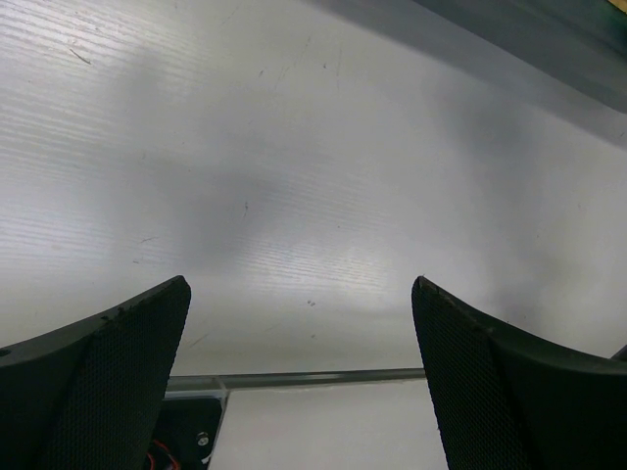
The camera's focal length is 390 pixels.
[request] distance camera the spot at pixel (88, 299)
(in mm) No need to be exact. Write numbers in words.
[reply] Two hundred ninety-one millimetres.
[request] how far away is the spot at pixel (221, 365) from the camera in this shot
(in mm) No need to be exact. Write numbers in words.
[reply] Three hundred sixty-three millimetres.
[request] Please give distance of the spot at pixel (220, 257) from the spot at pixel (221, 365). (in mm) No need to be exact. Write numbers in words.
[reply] One hundred thirteen millimetres.
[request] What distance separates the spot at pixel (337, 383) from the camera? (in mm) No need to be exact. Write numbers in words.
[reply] Four hundred twenty-seven millimetres.
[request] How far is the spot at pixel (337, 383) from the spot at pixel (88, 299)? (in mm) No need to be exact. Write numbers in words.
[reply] Two hundred sixty-seven millimetres.
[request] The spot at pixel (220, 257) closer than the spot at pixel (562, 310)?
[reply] Yes.
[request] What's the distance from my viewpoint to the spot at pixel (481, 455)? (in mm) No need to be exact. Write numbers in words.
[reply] Eighty-six millimetres.
